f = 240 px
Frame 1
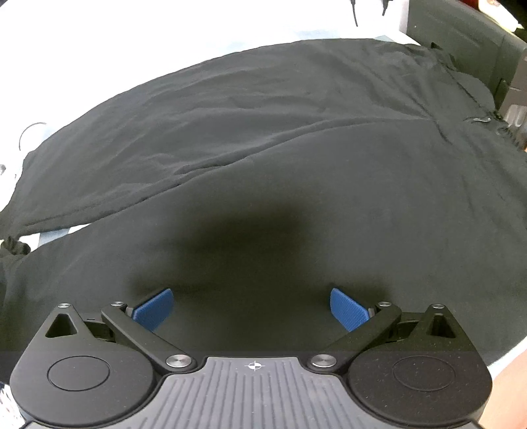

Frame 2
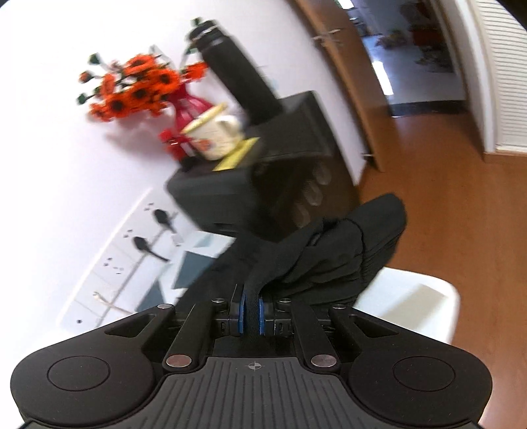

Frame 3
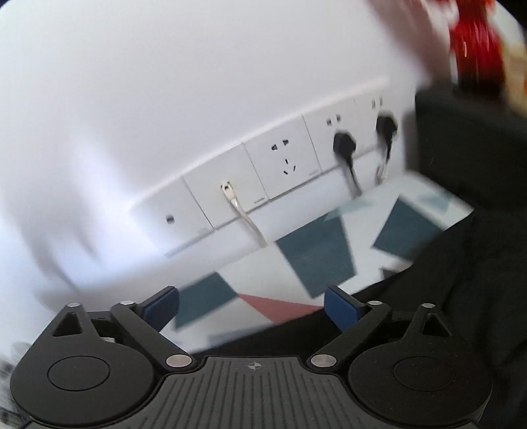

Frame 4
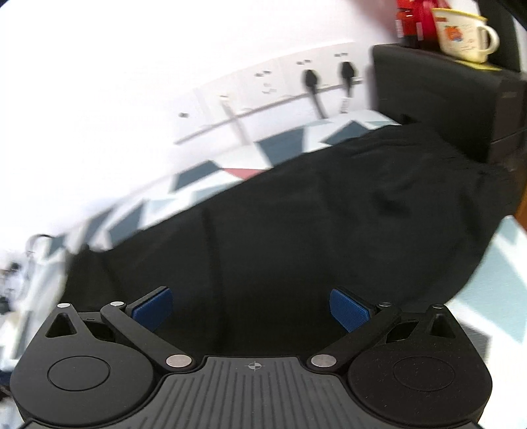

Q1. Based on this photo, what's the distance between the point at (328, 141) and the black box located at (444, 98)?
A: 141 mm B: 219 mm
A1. B

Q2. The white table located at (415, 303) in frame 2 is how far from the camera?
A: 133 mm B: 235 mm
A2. B

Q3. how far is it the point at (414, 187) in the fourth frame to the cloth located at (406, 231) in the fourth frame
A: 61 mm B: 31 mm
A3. A

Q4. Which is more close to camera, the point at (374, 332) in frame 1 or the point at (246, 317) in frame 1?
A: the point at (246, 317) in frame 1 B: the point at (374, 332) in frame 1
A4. B

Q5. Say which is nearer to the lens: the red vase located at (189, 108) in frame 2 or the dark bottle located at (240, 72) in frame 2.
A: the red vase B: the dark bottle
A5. B

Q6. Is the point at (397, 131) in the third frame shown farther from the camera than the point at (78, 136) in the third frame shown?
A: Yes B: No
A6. A

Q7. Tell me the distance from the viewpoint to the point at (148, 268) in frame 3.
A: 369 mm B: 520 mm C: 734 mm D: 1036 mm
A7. A

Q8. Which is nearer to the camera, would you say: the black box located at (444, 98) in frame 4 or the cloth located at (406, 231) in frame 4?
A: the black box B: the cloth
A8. B

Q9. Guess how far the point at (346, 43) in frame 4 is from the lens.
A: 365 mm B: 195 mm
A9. A

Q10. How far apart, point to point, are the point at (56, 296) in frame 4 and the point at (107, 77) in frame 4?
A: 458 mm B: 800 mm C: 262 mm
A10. A

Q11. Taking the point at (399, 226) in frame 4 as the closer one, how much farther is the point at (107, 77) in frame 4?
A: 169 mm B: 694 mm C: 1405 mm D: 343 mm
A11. A

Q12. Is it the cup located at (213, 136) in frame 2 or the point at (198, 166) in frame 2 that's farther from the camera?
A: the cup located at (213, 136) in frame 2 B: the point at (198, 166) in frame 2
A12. B

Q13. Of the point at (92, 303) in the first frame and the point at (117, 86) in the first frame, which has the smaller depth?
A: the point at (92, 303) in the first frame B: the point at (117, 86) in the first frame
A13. A

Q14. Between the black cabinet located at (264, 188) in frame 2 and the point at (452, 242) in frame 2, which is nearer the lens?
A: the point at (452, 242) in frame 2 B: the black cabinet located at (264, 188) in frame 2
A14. B

